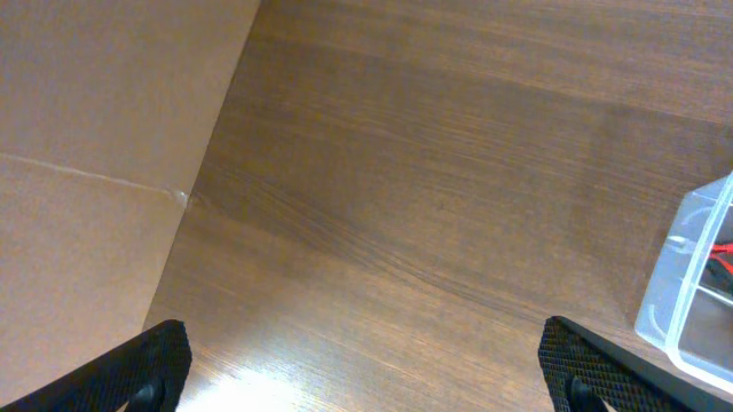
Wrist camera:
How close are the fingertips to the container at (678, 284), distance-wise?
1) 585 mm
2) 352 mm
2) 352 mm
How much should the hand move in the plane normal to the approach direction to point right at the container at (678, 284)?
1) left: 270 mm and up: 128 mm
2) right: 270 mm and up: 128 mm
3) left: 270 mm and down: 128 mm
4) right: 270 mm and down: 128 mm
4) right: 270 mm and down: 128 mm
